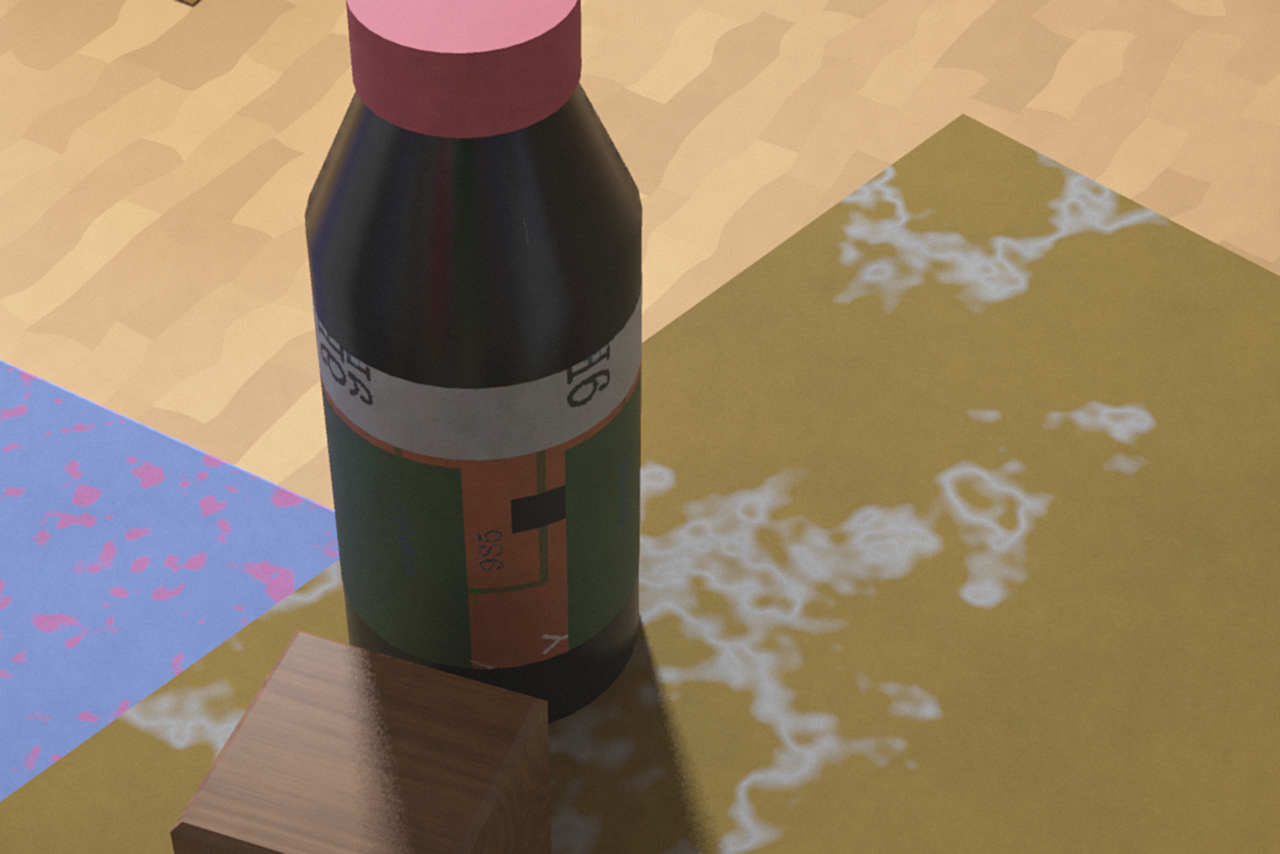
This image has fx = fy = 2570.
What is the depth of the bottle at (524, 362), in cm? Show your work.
Real size ≈ 4.5 cm
Edge pixels: (319, 362), (641, 362)
Apparent size = 641 − 319 = 322 px
Distance from the camera = focal length × real size / apparent size = 2570 × 4.5 / 322 = 35.9 cm
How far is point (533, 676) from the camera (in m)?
0.39
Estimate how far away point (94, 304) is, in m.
1.89
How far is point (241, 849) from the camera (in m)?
0.33
